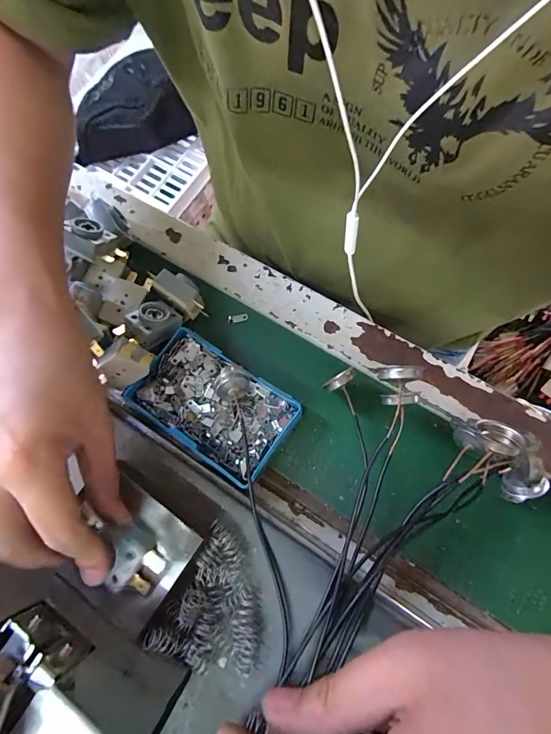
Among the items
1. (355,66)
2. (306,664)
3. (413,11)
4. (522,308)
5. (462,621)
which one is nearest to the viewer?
(413,11)

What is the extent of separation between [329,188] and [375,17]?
0.334 feet

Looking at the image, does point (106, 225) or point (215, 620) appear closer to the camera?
point (215, 620)

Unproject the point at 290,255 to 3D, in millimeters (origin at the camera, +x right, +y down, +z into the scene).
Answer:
(13, -96, 328)

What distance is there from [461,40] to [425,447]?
0.237m

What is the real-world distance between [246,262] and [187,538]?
8.72 inches

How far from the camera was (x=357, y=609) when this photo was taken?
0.227 metres

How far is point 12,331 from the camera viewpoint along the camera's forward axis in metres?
0.186

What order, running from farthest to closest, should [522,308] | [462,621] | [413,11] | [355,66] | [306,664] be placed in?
[522,308] → [462,621] → [306,664] → [355,66] → [413,11]

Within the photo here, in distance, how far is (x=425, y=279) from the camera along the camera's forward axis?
313mm

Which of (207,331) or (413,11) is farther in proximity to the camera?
(207,331)

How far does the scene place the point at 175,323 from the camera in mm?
305

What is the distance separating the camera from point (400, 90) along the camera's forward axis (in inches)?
7.37

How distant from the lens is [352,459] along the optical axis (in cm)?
28.4

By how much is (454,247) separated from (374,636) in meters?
0.260

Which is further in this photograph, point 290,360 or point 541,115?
point 290,360

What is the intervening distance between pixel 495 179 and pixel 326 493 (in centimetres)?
22.2

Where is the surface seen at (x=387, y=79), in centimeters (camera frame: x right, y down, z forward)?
(5.5, -14.3, 18.8)

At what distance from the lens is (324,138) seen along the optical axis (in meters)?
0.243

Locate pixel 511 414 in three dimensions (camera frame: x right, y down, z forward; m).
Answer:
(0.172, 0.034, 0.277)

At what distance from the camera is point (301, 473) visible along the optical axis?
0.284 metres

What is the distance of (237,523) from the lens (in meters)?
0.247

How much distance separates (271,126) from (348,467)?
0.241 metres
